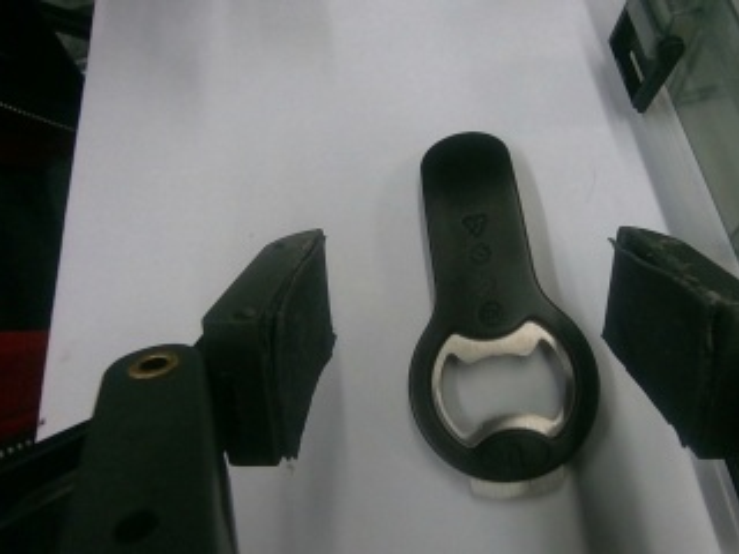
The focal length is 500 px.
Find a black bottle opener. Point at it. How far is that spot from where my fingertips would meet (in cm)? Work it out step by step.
Where the fingertips would meet: at (473, 306), depth ≈ 11.2 cm
Black bottle opener: at (497, 317), depth ≈ 12.5 cm
Forward = object depth - fingertip depth = 12.5 - 11.2 = 1.3 cm
Right of the fingertips ≈ 0.7 cm
Down from the fingertips ≈ 0.4 cm
Total distance = √(forward² + right² + down²) = √(1.3² + 0.7² + 0.4²) = 1.5 cm
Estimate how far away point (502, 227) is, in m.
0.133
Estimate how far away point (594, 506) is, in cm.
11.3
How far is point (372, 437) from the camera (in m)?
0.126
